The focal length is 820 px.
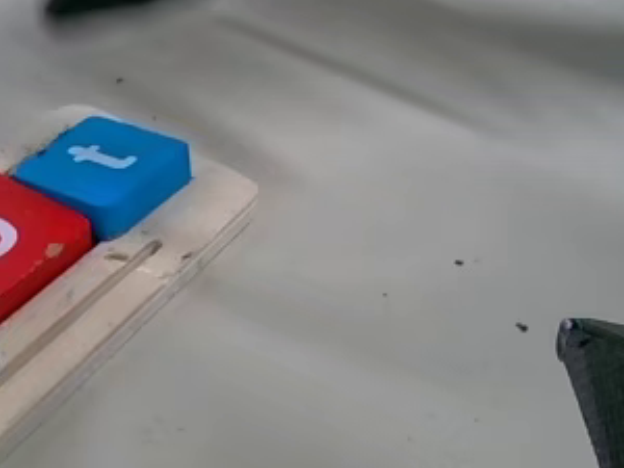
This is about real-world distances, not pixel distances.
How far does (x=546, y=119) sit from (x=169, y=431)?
0.514 ft

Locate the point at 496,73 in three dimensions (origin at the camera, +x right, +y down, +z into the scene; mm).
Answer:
(57, -49, 270)

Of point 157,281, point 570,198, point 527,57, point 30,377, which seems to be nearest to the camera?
point 30,377

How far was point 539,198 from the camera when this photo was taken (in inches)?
8.77

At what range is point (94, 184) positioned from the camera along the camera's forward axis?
0.183 m

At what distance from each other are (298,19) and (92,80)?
0.252 ft

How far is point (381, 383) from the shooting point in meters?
0.166

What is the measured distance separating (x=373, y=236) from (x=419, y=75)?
80 mm

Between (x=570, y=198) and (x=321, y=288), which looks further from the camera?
(x=570, y=198)

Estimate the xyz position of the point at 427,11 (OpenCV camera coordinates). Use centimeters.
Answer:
(3.9, -7.6, 29.7)

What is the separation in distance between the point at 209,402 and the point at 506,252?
85mm

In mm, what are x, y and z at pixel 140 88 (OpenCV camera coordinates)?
(-49, -41, 235)

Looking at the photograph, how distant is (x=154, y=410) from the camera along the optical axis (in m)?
0.152

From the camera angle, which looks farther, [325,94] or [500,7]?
[500,7]

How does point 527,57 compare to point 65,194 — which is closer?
point 65,194

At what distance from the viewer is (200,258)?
0.184 metres

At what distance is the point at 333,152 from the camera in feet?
0.739

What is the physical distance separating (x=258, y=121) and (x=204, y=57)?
0.116 ft

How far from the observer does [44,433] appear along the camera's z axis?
5.70 inches

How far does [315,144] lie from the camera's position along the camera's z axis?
0.227m

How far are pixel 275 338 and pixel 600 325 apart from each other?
81 mm

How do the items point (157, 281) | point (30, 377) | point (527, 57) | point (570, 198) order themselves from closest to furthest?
point (30, 377) → point (157, 281) → point (570, 198) → point (527, 57)

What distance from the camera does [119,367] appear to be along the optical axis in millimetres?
159
